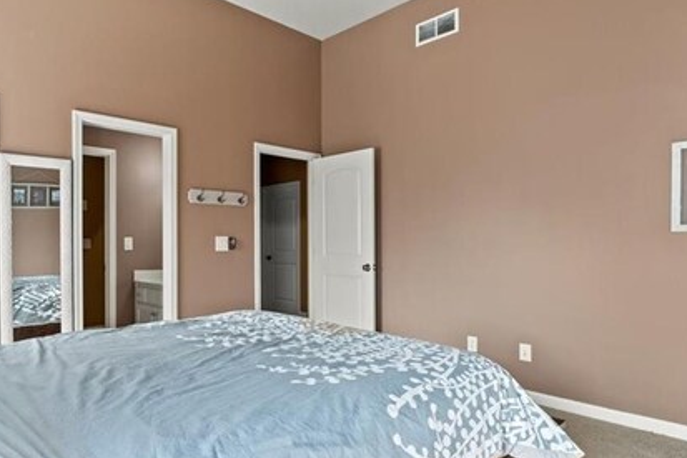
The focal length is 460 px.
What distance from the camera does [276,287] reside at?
674 cm

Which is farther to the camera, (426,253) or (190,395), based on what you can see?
(426,253)

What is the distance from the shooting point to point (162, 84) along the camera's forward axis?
3666 mm

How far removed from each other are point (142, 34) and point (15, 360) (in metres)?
2.93

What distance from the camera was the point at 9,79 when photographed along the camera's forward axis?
2823mm

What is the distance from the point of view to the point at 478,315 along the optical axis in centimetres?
393

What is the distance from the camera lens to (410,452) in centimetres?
124

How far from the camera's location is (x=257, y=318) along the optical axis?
234 centimetres

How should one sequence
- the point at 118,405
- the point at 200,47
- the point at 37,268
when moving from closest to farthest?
the point at 118,405 < the point at 37,268 < the point at 200,47

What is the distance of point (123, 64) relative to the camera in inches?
135

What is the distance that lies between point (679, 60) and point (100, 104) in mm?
3841

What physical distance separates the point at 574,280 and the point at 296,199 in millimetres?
3847

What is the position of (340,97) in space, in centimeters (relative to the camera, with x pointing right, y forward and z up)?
(-7, 492, 137)

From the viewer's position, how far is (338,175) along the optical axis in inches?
185

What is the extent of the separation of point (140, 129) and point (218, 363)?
8.57 ft

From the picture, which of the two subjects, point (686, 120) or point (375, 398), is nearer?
point (375, 398)

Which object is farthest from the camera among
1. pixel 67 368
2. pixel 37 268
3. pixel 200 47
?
pixel 200 47

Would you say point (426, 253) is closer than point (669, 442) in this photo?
No

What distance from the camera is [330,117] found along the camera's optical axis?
5.00m

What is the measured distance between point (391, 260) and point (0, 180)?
323 cm

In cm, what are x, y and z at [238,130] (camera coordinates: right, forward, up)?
(-99, 422, 91)

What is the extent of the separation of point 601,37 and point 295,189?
3.97m

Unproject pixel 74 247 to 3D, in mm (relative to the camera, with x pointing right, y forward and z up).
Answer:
(-1921, 3062, -130)
